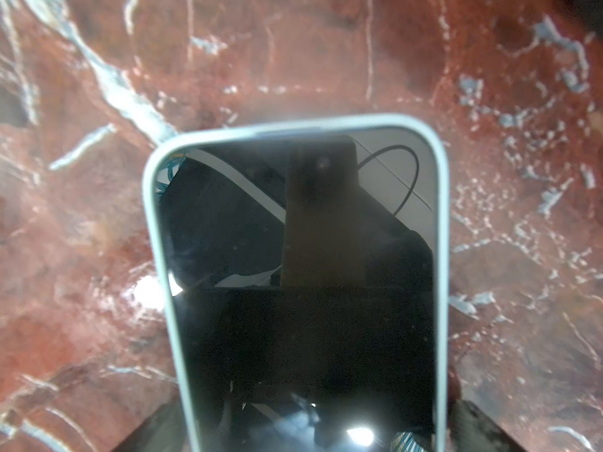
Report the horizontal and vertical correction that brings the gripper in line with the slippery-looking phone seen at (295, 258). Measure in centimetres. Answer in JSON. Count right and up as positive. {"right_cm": -0.6, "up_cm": 4.6}
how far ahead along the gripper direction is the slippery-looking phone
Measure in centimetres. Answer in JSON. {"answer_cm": 1.3}
